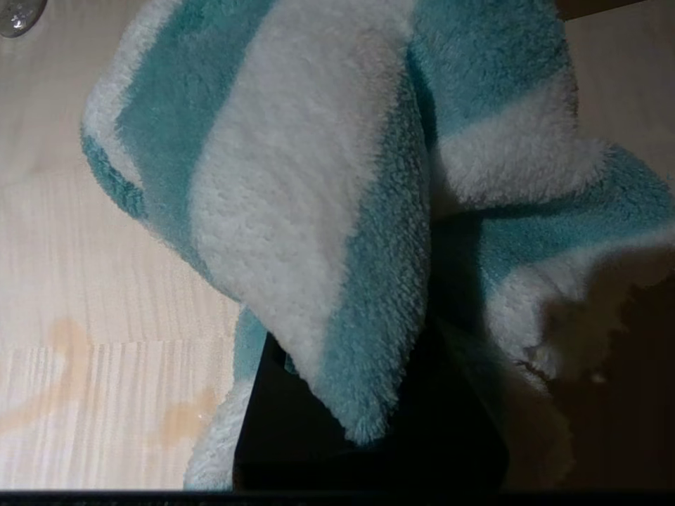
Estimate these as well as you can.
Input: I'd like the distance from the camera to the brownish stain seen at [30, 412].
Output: 0.294 m
